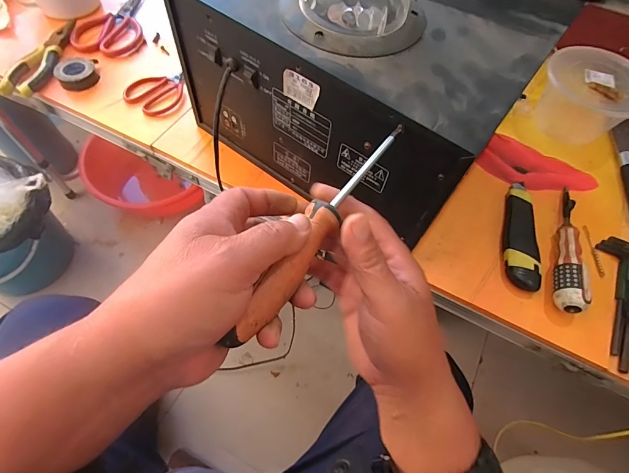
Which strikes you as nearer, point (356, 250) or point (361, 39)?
point (356, 250)

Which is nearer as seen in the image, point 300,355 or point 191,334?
point 191,334

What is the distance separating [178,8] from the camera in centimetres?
35.7

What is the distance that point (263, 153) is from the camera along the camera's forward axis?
17.76 inches

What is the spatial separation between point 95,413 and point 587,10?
0.788 meters

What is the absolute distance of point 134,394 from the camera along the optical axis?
17.7 centimetres

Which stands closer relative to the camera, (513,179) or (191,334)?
(191,334)

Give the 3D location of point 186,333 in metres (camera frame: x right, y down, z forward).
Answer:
(-0.061, 0.046, 0.170)

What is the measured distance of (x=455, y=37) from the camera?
1.084ft

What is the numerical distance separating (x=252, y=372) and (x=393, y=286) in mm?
729

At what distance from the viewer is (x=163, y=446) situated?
2.464ft

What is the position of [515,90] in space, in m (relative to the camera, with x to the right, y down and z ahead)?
(0.169, -0.122, 0.301)

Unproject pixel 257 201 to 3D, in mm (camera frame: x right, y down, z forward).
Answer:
(-40, -25, 252)

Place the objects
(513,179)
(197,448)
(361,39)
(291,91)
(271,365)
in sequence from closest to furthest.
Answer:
(361,39) → (291,91) → (513,179) → (197,448) → (271,365)

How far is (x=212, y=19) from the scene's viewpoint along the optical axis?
343 millimetres

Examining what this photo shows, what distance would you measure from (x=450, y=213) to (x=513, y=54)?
0.648 ft

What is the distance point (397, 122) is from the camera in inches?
11.21

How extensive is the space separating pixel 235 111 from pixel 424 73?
0.225 m

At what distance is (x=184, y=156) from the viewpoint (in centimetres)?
48.1

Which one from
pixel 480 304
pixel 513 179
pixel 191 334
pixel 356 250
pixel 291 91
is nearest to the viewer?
pixel 191 334

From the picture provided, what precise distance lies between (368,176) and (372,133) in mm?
58

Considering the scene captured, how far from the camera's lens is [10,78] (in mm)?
507

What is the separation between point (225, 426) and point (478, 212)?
685 mm
